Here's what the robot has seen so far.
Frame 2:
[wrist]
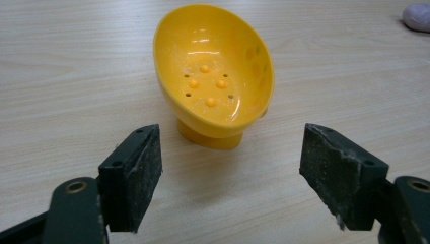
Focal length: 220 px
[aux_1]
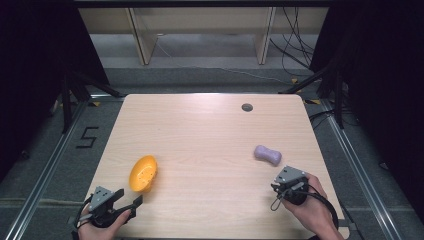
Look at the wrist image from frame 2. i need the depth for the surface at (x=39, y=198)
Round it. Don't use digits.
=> Thirteen centimetres
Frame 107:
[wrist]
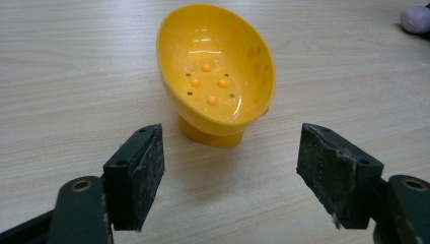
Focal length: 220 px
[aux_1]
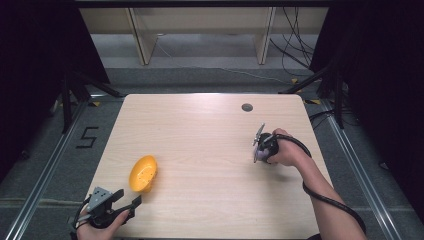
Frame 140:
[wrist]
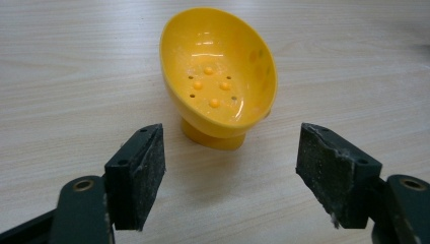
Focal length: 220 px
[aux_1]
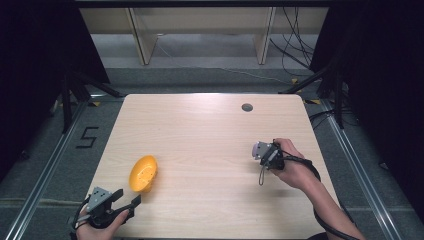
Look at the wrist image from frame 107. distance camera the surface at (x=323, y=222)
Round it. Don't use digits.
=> Fourteen centimetres
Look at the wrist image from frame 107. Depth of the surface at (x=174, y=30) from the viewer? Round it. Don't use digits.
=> Seventeen centimetres
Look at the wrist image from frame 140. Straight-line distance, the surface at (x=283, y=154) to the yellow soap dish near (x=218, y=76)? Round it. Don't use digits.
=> Eight centimetres
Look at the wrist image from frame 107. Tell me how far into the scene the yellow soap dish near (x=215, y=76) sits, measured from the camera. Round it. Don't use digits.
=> Seventeen centimetres
